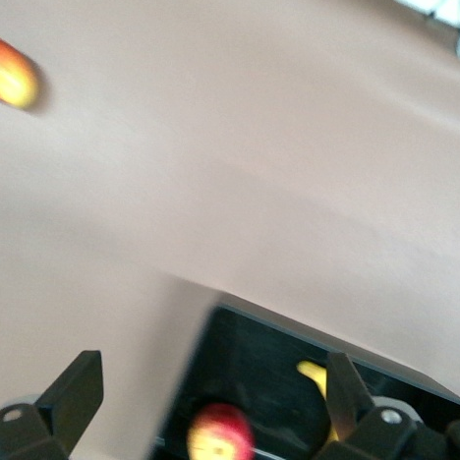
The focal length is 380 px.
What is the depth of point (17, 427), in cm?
9.9
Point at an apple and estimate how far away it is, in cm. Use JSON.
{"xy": [220, 432], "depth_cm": 42.9}
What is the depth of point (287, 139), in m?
0.475
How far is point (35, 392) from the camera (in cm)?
49.0
